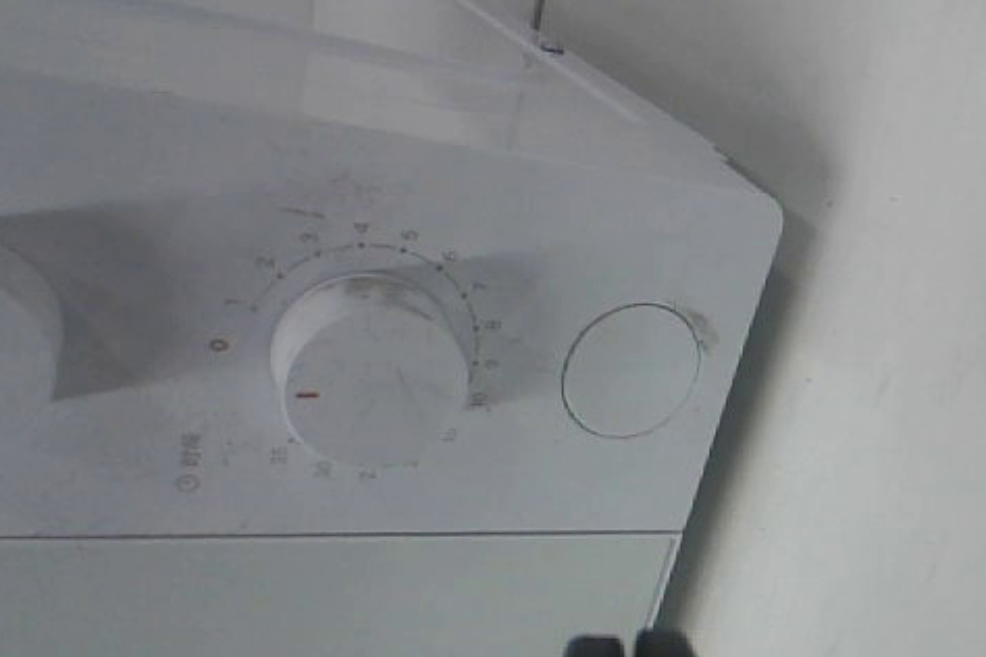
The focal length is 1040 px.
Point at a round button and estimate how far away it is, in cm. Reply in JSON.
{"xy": [631, 369], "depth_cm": 24.6}
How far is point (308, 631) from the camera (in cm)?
25.2
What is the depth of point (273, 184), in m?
0.196
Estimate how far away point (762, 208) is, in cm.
23.8
